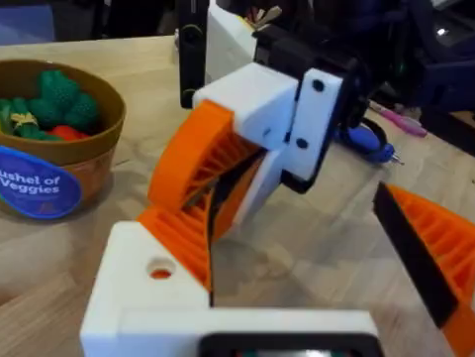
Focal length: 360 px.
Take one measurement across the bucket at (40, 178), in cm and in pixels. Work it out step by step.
True size ≈ 15.1 cm
Opposite edges: (9, 210), (49, 62)
Size in the image = √((49 − 9)² + (210 − 62)²) = 153 px
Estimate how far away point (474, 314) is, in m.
0.105
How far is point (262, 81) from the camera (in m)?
0.185
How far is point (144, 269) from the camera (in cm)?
11.2
